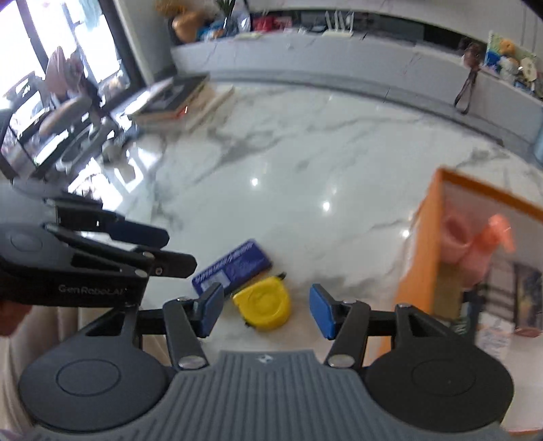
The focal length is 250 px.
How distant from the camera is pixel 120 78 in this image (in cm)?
217.5

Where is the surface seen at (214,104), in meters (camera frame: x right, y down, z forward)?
(-0.131, -0.300, 0.554)

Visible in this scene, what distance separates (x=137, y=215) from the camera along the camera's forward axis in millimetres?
384

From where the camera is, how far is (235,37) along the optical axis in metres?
1.56

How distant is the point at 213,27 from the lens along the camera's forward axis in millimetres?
1630

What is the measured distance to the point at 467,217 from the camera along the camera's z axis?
0.21m

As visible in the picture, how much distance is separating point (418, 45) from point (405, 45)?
0.14 m

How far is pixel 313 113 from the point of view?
1.571ft

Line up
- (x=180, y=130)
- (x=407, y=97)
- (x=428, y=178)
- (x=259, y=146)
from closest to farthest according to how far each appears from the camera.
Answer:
(x=428, y=178) < (x=259, y=146) < (x=180, y=130) < (x=407, y=97)

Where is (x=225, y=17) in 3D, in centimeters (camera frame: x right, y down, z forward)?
(-34.9, -173.4, 152.6)

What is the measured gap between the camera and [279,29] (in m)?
1.54

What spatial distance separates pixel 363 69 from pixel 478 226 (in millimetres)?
1582

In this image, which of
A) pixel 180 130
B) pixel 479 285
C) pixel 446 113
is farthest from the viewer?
pixel 446 113

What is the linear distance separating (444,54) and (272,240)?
1725mm

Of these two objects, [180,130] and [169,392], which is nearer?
[169,392]

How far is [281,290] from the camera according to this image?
0.25 metres

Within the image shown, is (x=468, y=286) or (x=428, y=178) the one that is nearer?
(x=468, y=286)

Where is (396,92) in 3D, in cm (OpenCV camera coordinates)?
(81.0, -85.9, 128.5)

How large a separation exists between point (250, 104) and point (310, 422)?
604 millimetres

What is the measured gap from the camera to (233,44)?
162.3cm

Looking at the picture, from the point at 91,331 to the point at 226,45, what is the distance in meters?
2.22

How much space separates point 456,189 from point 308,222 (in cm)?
18.6
